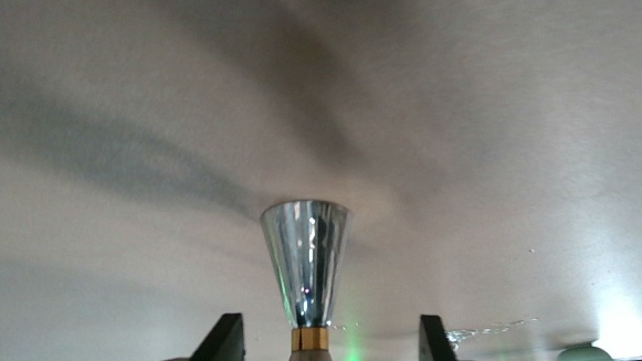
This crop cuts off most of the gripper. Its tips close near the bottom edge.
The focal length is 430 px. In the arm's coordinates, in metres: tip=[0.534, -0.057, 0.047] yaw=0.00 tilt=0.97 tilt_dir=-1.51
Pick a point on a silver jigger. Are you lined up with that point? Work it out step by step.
Silver jigger: at (308, 255)
Spot straight below the gripper: (330, 349)
Offset right in the image ≈ -0.004 m
Offset up in the image ≈ 0.014 m
Image right, in the arm's axes = (cos(yaw), sin(yaw)) = (cos(0.00), sin(0.00)) = (1.000, 0.000)
Image up, in the arm's axes = (-sin(yaw), cos(yaw)) = (0.000, 1.000)
Move = offset right × image right + offset up × image up = -0.004 × (1.000, 0.000) + 0.014 × (0.000, 1.000) = (-0.004, 0.014) m
New position = tip + move = (0.534, -0.057) + (-0.004, 0.014) = (0.530, -0.043) m
Distance to move = √((-0.004)² + 0.014²) = 0.015 m
Lined up (within 0.02 m)? 0.015 < 0.02, so yes
